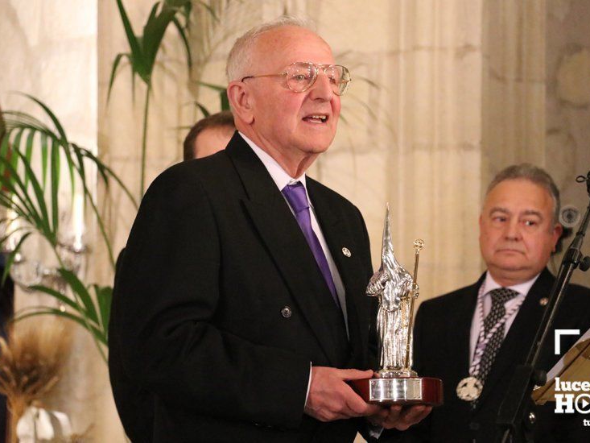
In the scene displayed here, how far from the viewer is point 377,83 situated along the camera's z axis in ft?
28.7

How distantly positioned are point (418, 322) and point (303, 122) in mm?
2720

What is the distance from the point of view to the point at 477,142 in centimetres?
840

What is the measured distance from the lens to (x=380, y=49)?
28.8 feet

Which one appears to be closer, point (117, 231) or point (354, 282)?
point (354, 282)

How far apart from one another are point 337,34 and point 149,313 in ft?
15.6

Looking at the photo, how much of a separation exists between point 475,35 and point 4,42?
572cm

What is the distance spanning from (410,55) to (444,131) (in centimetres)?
40

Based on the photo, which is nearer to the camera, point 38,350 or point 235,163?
point 235,163

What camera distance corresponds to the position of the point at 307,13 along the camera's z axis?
352 inches

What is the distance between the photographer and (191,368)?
417 cm

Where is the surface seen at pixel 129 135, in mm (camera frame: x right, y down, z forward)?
(-792, -412, 9766)

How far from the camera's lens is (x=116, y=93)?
9780 millimetres

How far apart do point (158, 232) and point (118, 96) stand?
214 inches

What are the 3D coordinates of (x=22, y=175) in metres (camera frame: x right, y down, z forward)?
(-1.72, -0.29, 12.83)

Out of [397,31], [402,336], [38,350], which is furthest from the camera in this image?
[38,350]

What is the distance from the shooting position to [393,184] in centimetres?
865

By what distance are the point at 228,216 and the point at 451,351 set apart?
269 cm

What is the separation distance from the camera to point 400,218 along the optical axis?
853cm

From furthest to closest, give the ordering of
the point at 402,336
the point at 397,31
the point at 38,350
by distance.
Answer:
the point at 38,350, the point at 397,31, the point at 402,336

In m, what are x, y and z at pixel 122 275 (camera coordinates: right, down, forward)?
(-0.38, 0.12, 4.46)

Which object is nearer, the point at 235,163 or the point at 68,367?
the point at 235,163

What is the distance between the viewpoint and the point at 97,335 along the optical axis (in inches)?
371
